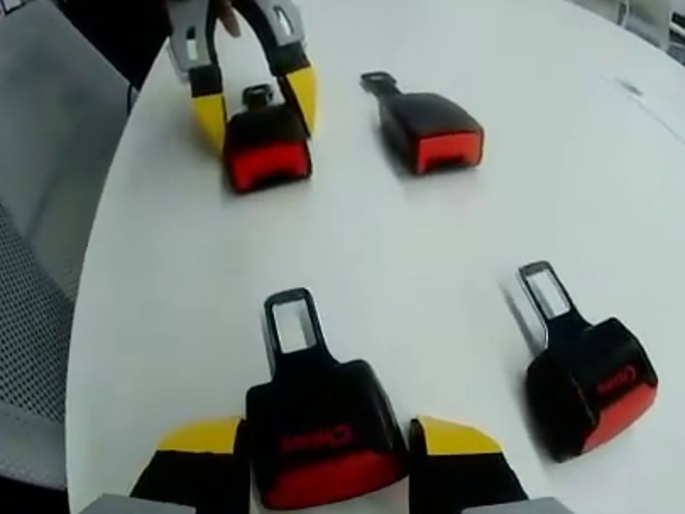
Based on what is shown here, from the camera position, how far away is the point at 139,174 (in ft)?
0.798

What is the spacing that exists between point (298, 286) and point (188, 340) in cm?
5.9

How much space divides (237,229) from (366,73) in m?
0.211

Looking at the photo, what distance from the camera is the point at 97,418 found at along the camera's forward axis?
126 mm

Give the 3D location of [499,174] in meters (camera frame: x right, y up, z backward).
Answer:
(0.102, 0.053, -0.211)

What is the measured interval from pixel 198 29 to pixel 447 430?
0.268 meters

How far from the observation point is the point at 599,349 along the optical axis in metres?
0.108

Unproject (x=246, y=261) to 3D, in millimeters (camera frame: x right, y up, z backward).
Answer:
(-50, -2, -180)

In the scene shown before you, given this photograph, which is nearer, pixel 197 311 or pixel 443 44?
pixel 197 311

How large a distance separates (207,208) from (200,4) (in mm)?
151

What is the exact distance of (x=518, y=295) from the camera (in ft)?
0.514

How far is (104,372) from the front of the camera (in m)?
0.141

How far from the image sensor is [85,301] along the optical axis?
0.169 meters

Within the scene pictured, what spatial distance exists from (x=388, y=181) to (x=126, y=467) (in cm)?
20.6

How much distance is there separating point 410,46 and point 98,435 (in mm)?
463

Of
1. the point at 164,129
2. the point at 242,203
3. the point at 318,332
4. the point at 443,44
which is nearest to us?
the point at 318,332

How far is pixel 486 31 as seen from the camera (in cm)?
42.9

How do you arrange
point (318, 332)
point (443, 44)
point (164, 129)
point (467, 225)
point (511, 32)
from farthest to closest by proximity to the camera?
1. point (511, 32)
2. point (443, 44)
3. point (164, 129)
4. point (467, 225)
5. point (318, 332)

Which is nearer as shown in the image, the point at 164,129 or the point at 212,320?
the point at 212,320

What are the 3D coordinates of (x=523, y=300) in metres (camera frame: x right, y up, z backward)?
(0.087, -0.020, -0.155)

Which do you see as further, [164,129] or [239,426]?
[164,129]

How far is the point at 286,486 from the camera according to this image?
0.093 m

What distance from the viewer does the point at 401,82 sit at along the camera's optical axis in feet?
0.991
